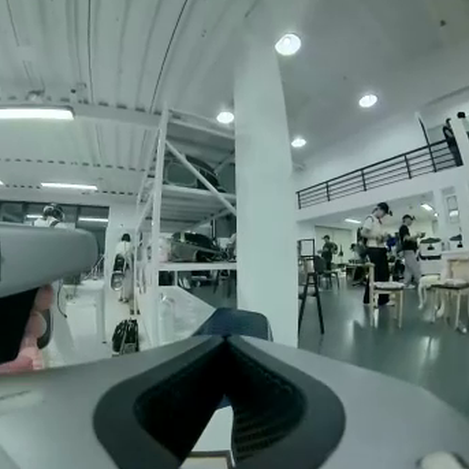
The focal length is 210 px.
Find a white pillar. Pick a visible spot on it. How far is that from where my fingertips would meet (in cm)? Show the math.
Where the fingertips would meet: pixel (215, 332), depth ≈ 10.7 cm
White pillar: pixel (263, 162), depth ≈ 110.2 cm
Ahead = object depth − fingertip depth = 110.2 − 10.7 = 99.5 cm
Right of the fingertips ≈ 20.0 cm
Down from the fingertips ≈ -46.0 cm
Total distance = √(ahead² + right² + down²) = √(99.5² + 20.0² + (-46.0)²) = 111.4 cm
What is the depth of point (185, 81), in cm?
198.2
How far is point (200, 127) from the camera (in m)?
1.27
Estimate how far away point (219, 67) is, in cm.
180.1
